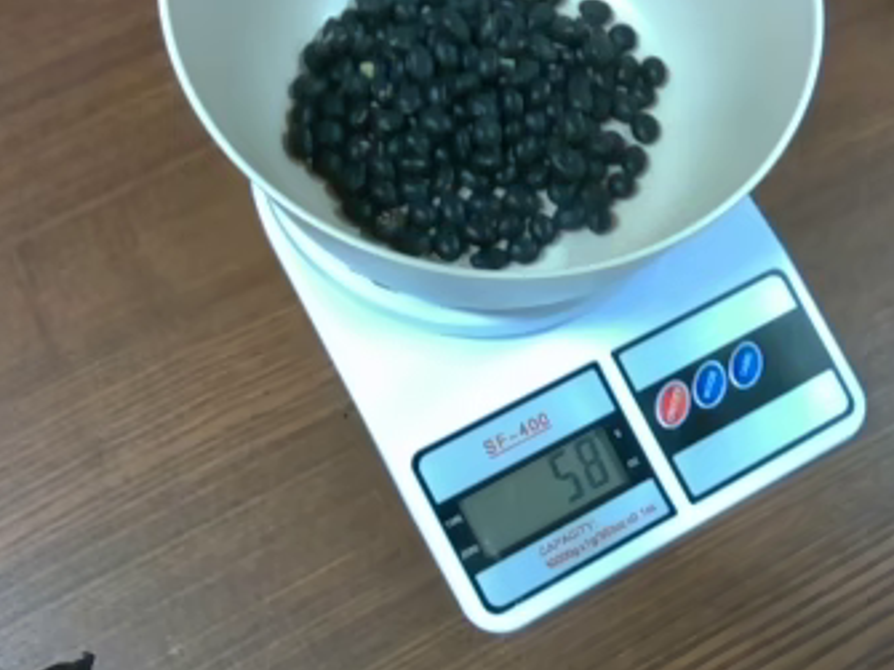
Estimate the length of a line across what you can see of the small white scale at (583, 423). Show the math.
Physical size ≈ 15.0 cm
Opposite edges: (365, 422), (759, 214)
Size in the image = √((759 − 365)² + (422 − 214)²) = 446 px
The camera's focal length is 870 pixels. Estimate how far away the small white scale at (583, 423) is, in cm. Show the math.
Depth = focal length × physical size / size in the image = 870 × 15.0 / 446 = 29.3 cm
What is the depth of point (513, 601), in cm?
26.5
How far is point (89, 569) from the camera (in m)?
0.27
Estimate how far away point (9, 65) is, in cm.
30.9
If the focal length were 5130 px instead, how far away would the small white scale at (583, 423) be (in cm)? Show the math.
Depth = focal length × physical size / size in the image = 5130 × 15.0 / 446 = 172.5 cm
